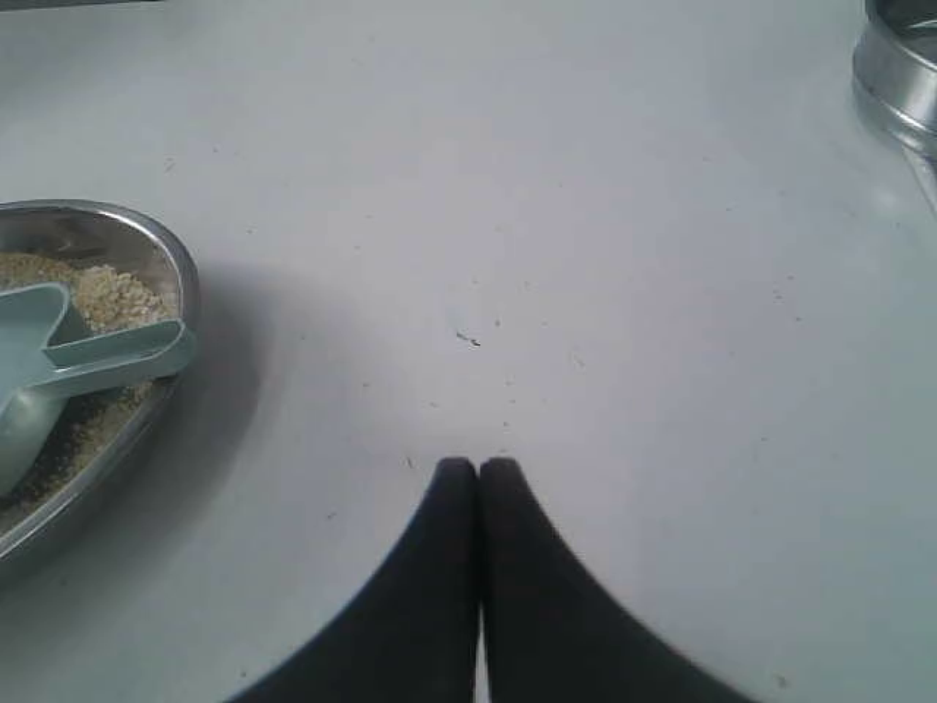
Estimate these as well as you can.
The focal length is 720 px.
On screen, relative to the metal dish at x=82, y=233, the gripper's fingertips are lower.
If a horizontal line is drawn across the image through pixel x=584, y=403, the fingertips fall below it.
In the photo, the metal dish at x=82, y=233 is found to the left of the gripper.
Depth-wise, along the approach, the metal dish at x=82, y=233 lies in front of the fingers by 24.9 cm.
